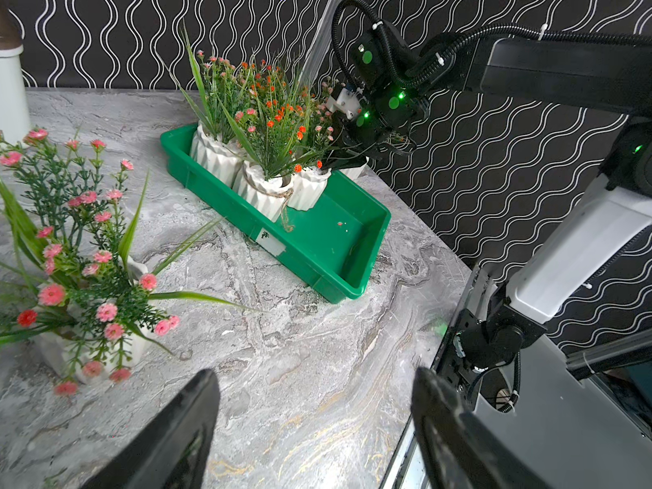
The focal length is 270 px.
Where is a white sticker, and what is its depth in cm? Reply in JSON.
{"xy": [272, 245], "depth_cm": 42.4}
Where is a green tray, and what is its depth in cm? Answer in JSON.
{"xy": [329, 248], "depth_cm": 51.7}
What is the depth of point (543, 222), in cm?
62.5
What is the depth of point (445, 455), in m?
0.077
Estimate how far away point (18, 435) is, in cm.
22.0
